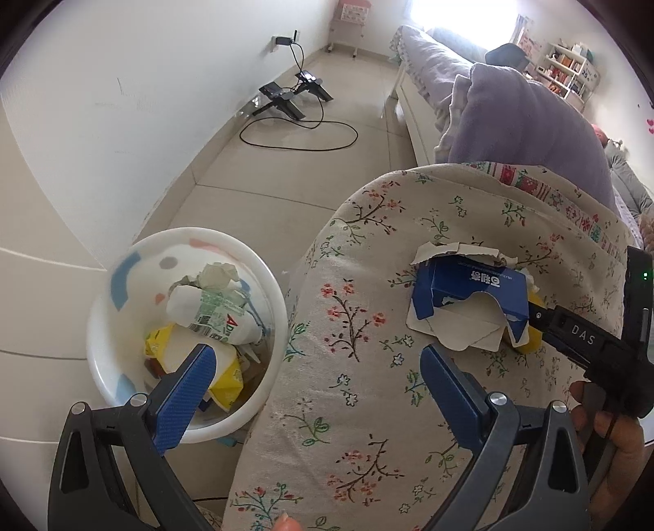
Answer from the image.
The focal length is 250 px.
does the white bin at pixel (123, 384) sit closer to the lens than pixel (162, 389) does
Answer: Nope.
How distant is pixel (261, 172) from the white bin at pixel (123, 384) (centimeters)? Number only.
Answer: 68.1
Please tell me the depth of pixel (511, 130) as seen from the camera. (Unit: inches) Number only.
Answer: 6.5
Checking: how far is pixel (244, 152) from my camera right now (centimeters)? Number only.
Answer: 73.7
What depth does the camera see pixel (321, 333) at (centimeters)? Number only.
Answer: 17.3
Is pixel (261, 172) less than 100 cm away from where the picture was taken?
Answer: Yep.
